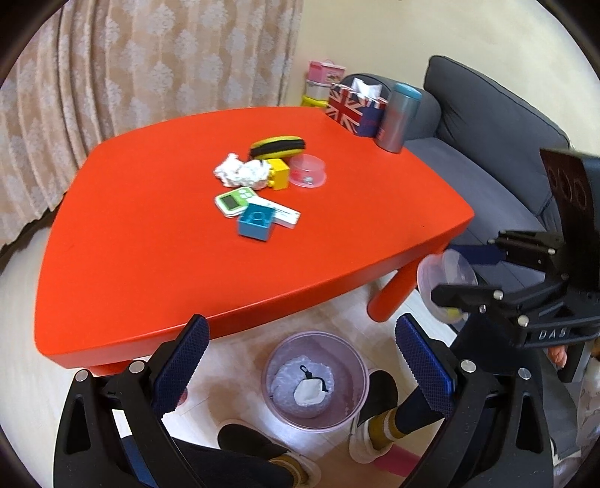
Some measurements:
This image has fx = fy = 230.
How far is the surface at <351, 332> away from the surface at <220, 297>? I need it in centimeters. about 58.9 cm
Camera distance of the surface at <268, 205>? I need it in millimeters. about 254 mm
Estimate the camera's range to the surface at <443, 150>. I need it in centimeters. about 72.0 cm
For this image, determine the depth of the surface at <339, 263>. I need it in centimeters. about 23.4 cm
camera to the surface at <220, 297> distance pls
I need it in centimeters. about 18.9 cm
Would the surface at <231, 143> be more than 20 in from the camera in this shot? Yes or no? no
